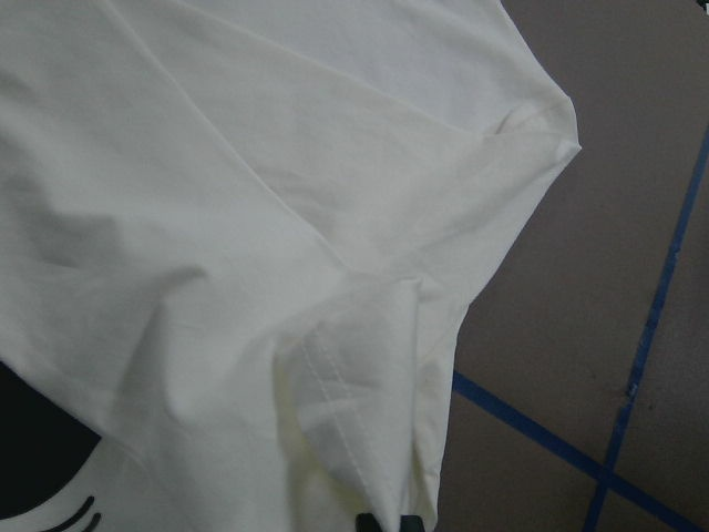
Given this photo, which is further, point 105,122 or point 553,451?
point 553,451

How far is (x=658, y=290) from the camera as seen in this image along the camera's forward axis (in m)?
0.366

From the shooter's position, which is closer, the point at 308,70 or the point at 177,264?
the point at 177,264

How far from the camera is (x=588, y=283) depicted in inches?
13.31

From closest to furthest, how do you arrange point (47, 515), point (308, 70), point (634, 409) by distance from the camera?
point (47, 515) → point (308, 70) → point (634, 409)

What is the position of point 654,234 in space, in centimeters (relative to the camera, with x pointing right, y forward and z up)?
(21.7, 37.3, 2.5)

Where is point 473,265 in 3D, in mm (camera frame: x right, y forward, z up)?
(67, 291, 2)

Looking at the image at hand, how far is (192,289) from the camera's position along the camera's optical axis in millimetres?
207

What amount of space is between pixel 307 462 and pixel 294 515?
0.063ft

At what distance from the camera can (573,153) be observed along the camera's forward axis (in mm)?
339

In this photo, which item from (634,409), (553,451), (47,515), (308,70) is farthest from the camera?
(634,409)

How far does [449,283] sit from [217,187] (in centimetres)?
13.1

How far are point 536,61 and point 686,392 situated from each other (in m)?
0.254

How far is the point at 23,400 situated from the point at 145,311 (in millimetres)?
56

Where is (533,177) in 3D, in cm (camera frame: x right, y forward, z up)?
(11.0, 31.7, 5.6)

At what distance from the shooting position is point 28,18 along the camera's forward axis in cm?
21.7

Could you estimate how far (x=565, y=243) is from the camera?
33.5cm

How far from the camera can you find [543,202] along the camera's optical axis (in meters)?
0.333

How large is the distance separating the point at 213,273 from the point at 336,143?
0.103 metres

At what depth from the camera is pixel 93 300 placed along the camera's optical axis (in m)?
0.203

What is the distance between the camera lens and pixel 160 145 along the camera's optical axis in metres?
0.229

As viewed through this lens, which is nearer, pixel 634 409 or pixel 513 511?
pixel 513 511

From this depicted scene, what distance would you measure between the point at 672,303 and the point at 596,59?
18.6cm
